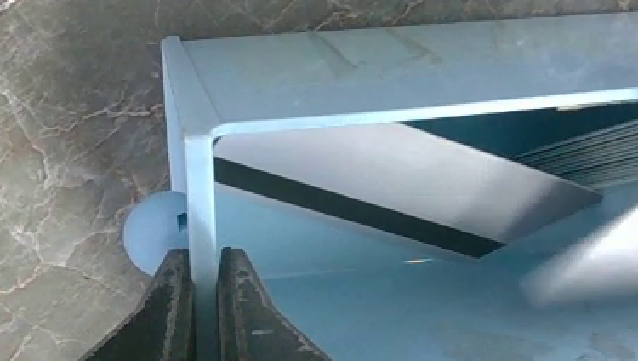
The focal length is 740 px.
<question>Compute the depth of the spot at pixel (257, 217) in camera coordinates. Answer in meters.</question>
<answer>0.198</answer>
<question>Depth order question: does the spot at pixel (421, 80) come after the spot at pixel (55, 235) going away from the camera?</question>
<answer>no</answer>
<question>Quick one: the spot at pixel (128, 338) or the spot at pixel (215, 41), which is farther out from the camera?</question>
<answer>spot at pixel (215, 41)</answer>
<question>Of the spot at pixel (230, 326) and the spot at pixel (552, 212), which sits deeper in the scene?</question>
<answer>spot at pixel (552, 212)</answer>
